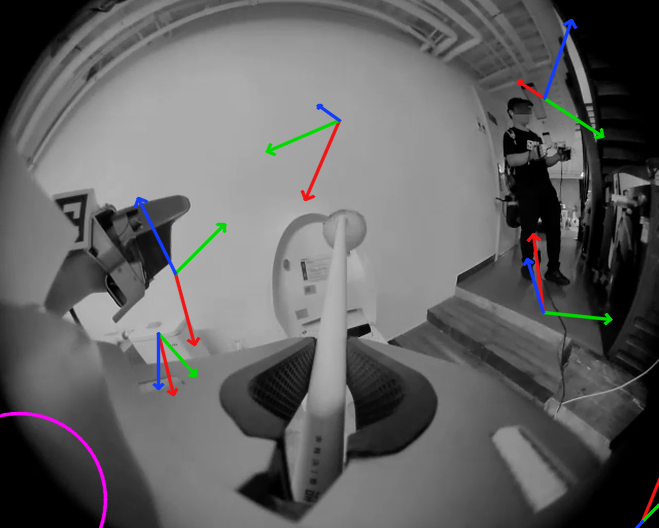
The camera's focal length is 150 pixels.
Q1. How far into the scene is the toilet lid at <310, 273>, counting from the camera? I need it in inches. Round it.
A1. 25 inches

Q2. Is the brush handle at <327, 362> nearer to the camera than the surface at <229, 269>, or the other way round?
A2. the brush handle at <327, 362>

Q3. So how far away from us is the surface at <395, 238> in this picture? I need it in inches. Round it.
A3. 32 inches

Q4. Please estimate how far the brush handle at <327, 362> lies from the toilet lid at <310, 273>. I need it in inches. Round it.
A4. 22 inches

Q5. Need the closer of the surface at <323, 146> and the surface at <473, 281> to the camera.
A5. the surface at <323, 146>

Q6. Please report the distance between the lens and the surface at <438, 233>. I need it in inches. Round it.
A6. 36 inches

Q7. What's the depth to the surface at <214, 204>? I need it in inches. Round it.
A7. 22 inches

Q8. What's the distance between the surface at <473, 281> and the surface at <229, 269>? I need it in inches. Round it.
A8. 71 inches

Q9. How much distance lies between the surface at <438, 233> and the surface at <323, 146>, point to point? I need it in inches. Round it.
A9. 34 inches

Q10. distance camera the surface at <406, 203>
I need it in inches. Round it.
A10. 32 inches

